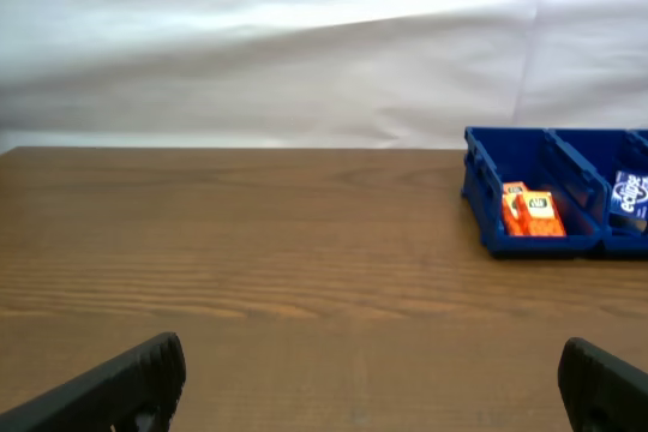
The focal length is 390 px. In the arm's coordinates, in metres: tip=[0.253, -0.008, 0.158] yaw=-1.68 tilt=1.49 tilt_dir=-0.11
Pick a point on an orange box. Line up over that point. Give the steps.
Orange box: pixel (541, 223)
Going straight down, the gripper lands: below the picture
Offset right in the picture ≈ 0.160 m
Offset up in the picture ≈ 0.266 m
Picture right, in the arm's axes = (cos(yaw), sin(yaw)) = (cos(-1.68), sin(-1.68)) = (-0.109, -0.994)
Picture up, in the arm's axes = (-sin(yaw), cos(yaw)) = (0.994, -0.109)
Move = offset right · picture right + offset up · picture up = 0.160 · (-0.109, -0.994) + 0.266 · (0.994, -0.109) = (0.247, -0.188) m
Target = tip + move = (0.253, -0.008) + (0.247, -0.188) = (0.500, -0.196) m
Length of the move = √(0.247² + (-0.188)²) = 0.310 m
Lined up already (within 0.02 m)? 0.310 ≥ 0.02, so no
